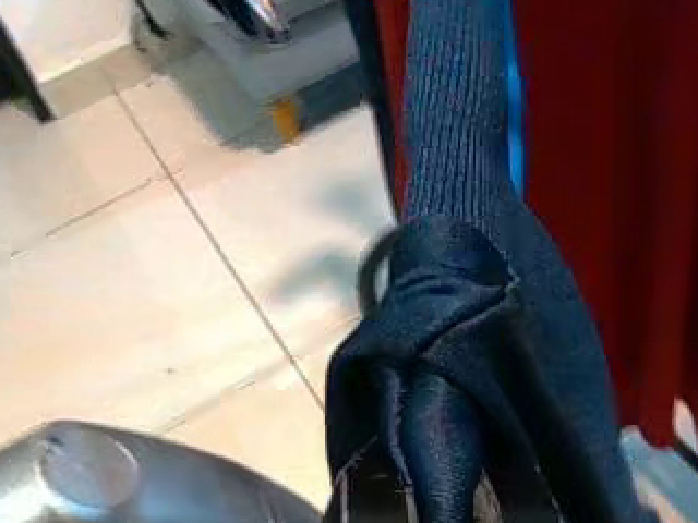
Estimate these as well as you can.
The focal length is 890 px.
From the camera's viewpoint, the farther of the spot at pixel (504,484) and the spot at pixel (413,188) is the spot at pixel (413,188).
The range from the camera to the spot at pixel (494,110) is 13.3 cm.
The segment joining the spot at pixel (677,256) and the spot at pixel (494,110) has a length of 54.3 cm.
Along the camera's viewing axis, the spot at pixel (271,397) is 115.3 cm out.
